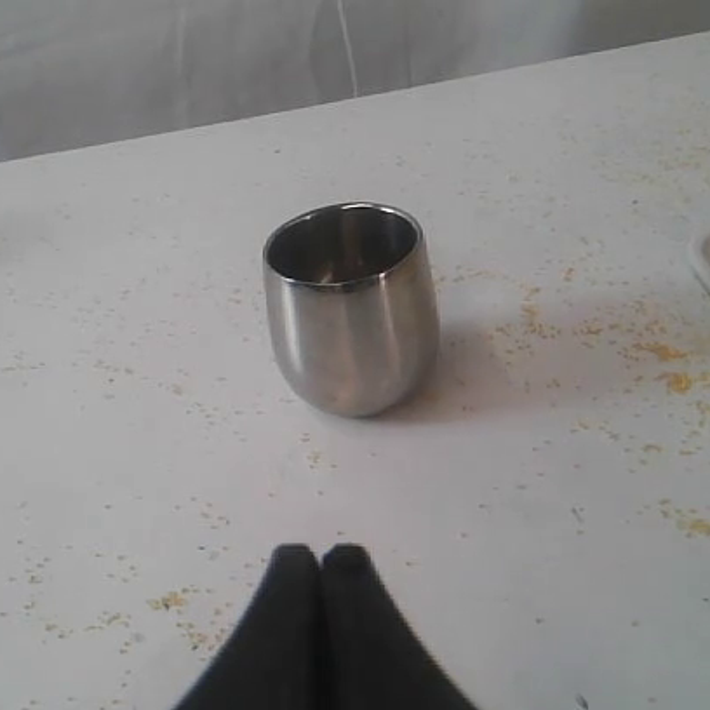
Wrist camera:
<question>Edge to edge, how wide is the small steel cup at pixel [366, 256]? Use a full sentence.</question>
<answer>The width of the small steel cup at pixel [366, 256] is 2.7 in.</answer>
